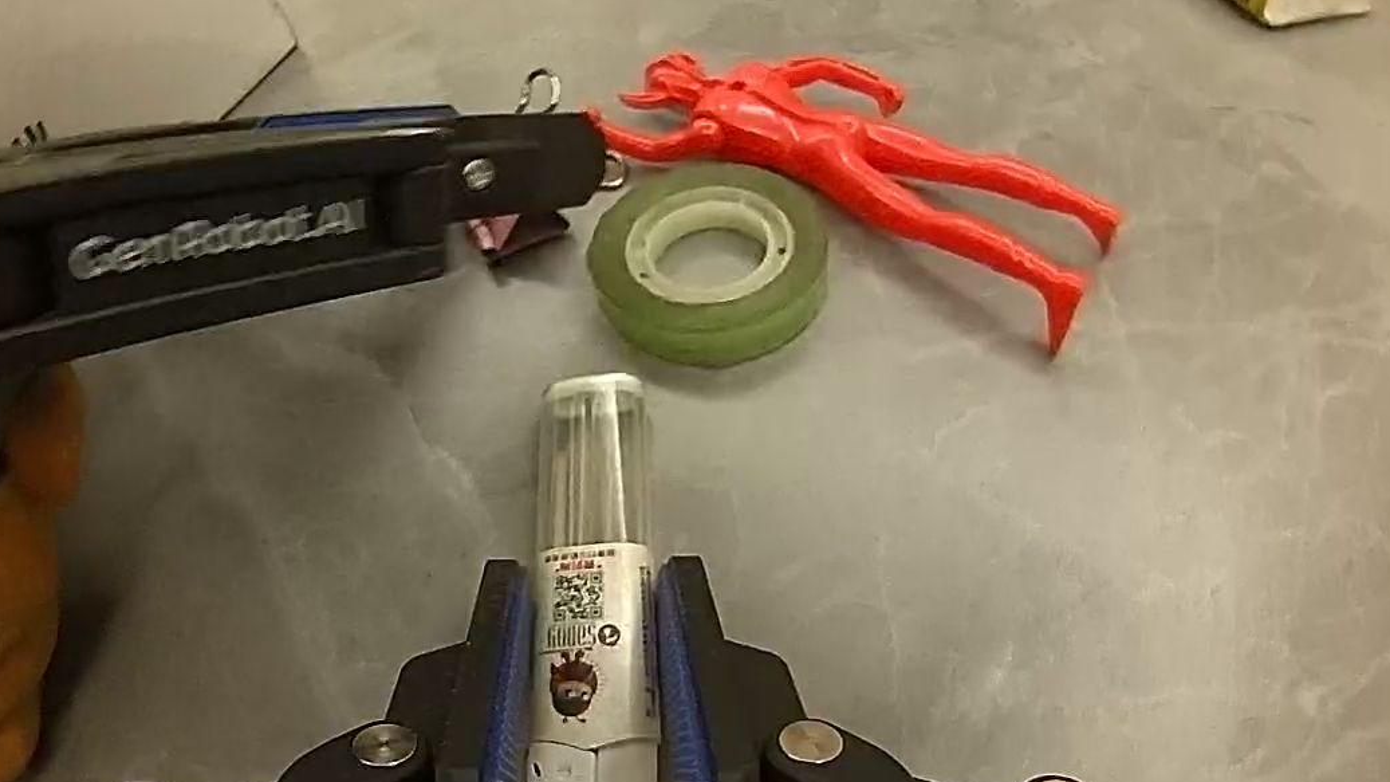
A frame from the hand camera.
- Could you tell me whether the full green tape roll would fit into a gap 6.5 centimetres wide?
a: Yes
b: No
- a
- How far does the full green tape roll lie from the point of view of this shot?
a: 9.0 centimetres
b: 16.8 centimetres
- b
